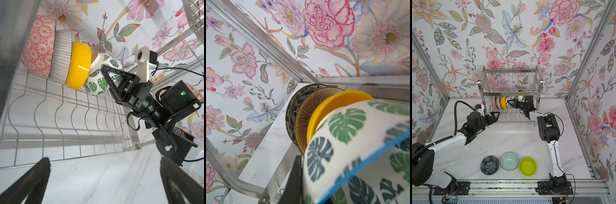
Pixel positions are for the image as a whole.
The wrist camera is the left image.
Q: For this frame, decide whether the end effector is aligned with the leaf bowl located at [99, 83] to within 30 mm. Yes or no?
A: yes
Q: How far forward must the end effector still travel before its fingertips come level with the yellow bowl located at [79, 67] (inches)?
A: 7.2 in
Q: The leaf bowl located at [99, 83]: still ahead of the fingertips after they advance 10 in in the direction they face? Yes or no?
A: no
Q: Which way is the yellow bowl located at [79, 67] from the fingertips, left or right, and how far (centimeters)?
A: 5.6 cm to the left
